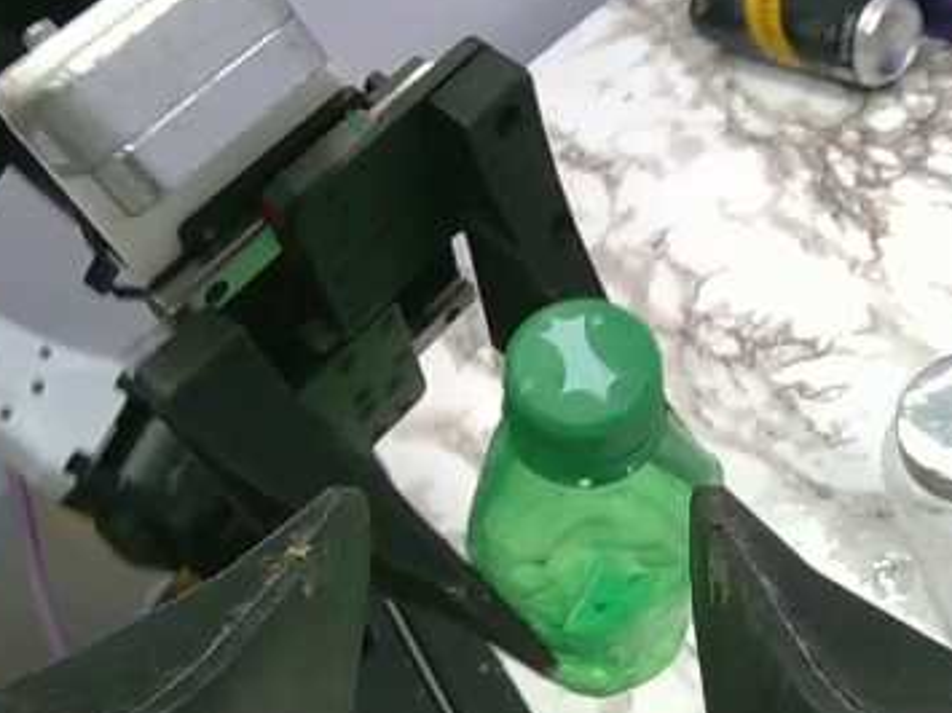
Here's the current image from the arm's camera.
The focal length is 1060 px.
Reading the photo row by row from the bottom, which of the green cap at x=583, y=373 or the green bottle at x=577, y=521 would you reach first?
the green bottle
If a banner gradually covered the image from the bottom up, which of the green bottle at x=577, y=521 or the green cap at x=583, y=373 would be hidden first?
the green bottle
